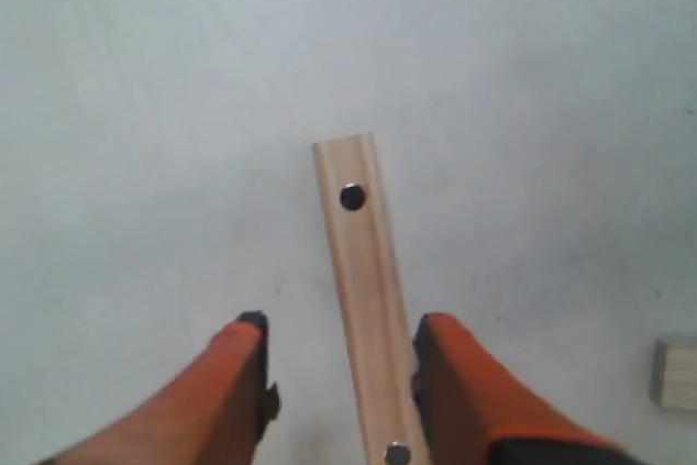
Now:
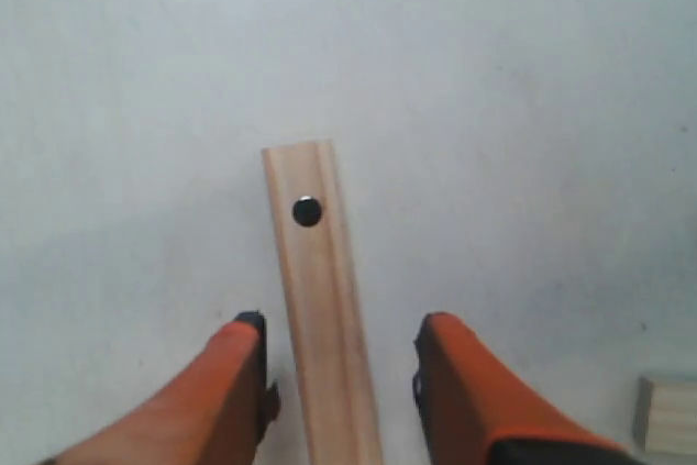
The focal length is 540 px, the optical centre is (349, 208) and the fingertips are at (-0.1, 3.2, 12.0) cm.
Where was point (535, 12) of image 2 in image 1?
[548, 11]
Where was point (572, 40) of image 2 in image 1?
[582, 35]
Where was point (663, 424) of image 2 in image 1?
[679, 383]
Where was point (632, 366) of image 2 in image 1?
[648, 330]
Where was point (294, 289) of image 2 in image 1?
[342, 267]
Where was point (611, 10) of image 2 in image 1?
[617, 7]
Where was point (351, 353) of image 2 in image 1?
[393, 323]
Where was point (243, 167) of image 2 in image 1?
[295, 159]
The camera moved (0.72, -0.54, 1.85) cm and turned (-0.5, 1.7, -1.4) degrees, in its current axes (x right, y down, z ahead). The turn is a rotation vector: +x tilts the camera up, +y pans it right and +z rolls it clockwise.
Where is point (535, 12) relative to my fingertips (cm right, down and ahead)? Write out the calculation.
Match in image 1: (548, 11)
Lens distortion: small
Without the rotation = (548, 11) rotated by (0.5, -1.7, 1.4) degrees = (535, 12)
Disparity in x = 535 - 535 = 0 px, too small to triangulate
Depth ≈ 14.1 cm
Right of the camera = (x - centre x) × depth / focal length = (535 - 349) × 14.1 / 540 = 4.9 cm
Down from the camera = (y - centre y) × depth / focal length = (12 - 208) × 14.1 / 540 = -5.1 cm
Offset = (right, down, depth) - fingertips = (4.9, -5.1, 14.1) - (-0.1, 3.2, 12.0) = (5.0, -8.3, 2.1) cm
Would closing now pinch that exact spot? no
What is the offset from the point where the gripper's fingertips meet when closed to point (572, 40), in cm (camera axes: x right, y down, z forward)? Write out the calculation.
Match in image 1: (582, 35)
Lens distortion: small
Without the rotation = (582, 35) rotated by (0.5, -1.7, 1.4) degrees = (568, 37)
Disparity in x = 568 - 572 = -4 px, too small to triangulate
Depth ≈ 14.2 cm
Right of the camera = (x - centre x) × depth / focal length = (572 - 349) × 14.2 / 540 = 5.9 cm
Down from the camera = (y - centre y) × depth / focal length = (40 - 208) × 14.2 / 540 = -4.4 cm
Offset = (right, down, depth) - fingertips = (5.9, -4.4, 14.2) - (-0.1, 3.2, 12.0) = (6.0, -7.6, 2.2) cm
Would closing now pinch that exact spot? no
